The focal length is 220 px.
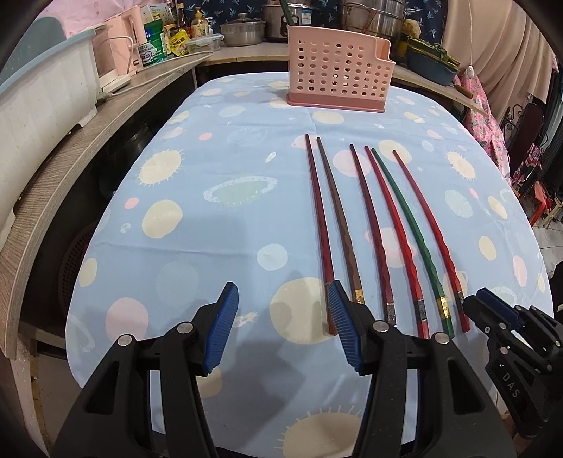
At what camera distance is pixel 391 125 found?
304 mm

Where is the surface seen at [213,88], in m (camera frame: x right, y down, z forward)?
(-0.157, -0.320, 0.401)

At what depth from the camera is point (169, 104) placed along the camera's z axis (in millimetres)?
499

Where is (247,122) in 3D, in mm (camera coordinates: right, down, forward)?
(-51, -158, 294)

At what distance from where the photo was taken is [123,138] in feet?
1.31

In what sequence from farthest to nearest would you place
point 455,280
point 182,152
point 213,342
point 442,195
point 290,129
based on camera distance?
point 290,129 → point 182,152 → point 442,195 → point 455,280 → point 213,342

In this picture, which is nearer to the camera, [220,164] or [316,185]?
[316,185]

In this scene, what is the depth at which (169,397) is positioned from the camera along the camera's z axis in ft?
0.13

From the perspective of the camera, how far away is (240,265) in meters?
0.17

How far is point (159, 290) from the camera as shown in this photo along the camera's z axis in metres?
0.15

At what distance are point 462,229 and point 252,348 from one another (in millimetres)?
253

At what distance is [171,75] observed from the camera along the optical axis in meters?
0.33

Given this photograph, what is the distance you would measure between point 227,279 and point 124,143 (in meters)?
0.49

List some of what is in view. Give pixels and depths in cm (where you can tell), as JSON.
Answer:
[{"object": "pink perforated utensil holder", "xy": [339, 70], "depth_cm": 27.3}, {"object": "wooden counter", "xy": [70, 162]}, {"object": "white tub", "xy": [35, 88]}, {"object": "blue tablecloth", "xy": [211, 225], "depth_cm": 19.1}]

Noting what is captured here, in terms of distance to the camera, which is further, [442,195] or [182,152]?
[182,152]

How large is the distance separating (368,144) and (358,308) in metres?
0.24

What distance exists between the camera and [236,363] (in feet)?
0.42

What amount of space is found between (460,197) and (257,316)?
0.29 m
